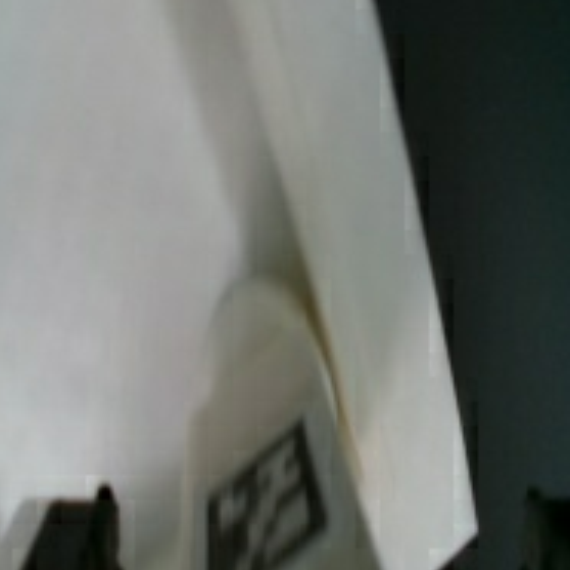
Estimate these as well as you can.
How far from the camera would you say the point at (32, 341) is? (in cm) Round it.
13 cm.
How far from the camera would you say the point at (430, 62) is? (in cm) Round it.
14 cm.
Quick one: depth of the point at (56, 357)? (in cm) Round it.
14 cm.
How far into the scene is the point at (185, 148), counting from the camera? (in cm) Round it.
13 cm.
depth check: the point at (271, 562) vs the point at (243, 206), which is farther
The point at (243, 206).
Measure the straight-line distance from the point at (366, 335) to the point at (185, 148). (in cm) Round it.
6 cm.
